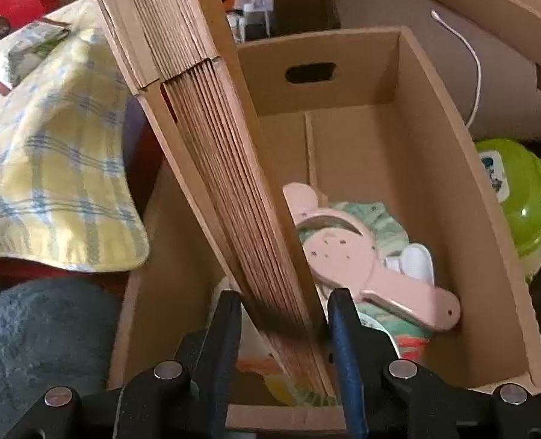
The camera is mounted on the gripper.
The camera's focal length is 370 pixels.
From the viewpoint of this photo, the spot at pixel x=206, y=163 is 10.1cm away.
Of the spot at pixel x=520, y=151 and the spot at pixel x=383, y=349, the more distant from the viewpoint is the spot at pixel x=520, y=151.
The spot at pixel x=342, y=340 lies at a distance from the spot at pixel x=392, y=193 of about 29.5cm.
The spot at pixel x=191, y=290 appears at a camera distance of 29.9cm.
Seen from the camera, the spot at pixel x=342, y=340 lies at a depth of 9.5cm.
